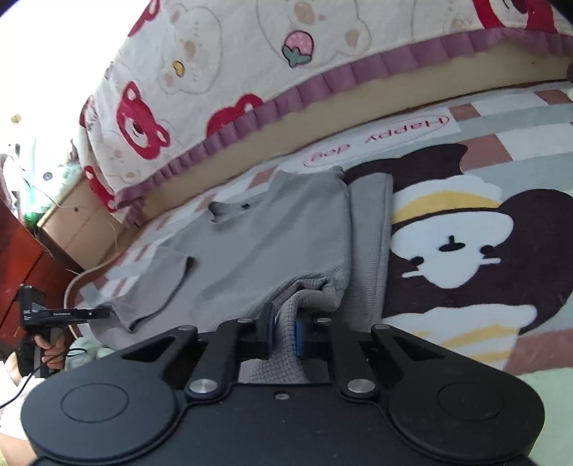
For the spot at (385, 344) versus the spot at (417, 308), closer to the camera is the spot at (385, 344).
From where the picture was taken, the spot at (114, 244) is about 998 mm away.
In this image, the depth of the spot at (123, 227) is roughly 1030 mm.
